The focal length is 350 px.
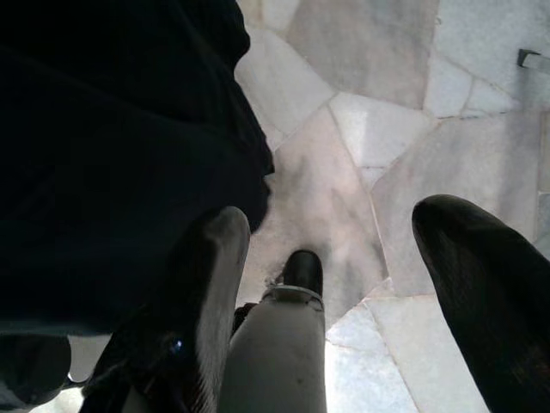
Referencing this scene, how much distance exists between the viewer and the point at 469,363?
0.08m

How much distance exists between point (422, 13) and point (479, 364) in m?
0.65

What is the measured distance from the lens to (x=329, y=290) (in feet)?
2.00

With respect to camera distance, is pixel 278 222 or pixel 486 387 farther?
pixel 278 222

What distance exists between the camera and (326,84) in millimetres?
602

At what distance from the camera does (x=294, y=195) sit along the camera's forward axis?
61.0 centimetres

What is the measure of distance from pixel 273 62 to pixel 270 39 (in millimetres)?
42

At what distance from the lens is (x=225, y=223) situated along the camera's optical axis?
84mm

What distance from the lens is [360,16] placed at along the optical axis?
59.3 centimetres

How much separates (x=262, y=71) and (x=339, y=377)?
561 mm

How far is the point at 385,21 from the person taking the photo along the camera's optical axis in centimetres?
58.8

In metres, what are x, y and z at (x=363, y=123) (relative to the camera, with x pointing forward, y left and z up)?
(0.596, -0.151, 0.138)

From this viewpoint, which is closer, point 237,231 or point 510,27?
point 237,231

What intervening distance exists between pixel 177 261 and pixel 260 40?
61.9cm

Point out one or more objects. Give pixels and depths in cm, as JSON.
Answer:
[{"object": "marble floor", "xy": [388, 156], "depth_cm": 59.3}]

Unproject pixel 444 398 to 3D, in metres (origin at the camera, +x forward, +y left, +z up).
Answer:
(0.598, -0.293, -0.340)

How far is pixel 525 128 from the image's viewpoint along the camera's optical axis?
1.871 ft
